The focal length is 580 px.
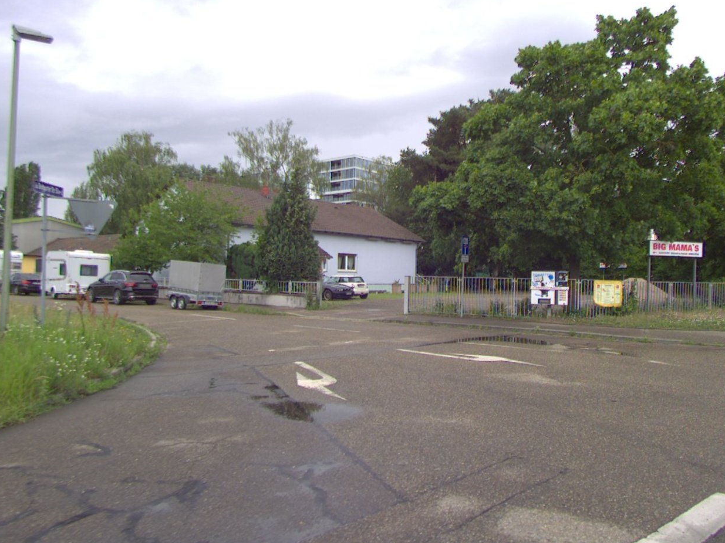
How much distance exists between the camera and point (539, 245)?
18265mm

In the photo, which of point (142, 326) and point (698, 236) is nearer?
point (142, 326)

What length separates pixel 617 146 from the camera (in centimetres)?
1888

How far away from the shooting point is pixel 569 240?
1834cm

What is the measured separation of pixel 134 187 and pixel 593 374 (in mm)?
73143

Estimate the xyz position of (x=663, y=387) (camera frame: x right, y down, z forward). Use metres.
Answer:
(4.24, 1.57, 8.18)

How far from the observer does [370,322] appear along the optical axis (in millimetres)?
19770

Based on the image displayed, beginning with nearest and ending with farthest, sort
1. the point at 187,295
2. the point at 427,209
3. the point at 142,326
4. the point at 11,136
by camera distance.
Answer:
the point at 11,136 < the point at 142,326 < the point at 427,209 < the point at 187,295

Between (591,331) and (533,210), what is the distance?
4.02 m

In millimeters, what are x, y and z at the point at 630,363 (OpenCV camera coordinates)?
(4700, 1561, 10187)

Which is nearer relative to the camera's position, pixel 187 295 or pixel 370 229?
pixel 187 295

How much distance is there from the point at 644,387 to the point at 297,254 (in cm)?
1931

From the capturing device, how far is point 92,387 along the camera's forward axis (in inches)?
309

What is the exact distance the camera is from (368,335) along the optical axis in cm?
1494

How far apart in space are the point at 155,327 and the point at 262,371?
9.18 m

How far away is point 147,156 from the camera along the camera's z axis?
7541 cm

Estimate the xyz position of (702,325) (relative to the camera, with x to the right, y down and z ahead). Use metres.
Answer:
(9.47, 1.45, 16.21)

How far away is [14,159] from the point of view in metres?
9.33

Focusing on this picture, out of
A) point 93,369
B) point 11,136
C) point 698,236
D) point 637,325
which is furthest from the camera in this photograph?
point 698,236

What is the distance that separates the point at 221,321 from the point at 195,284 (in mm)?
6035

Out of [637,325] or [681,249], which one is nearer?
[637,325]

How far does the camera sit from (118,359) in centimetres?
959

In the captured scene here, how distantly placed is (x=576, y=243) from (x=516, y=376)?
35.1ft
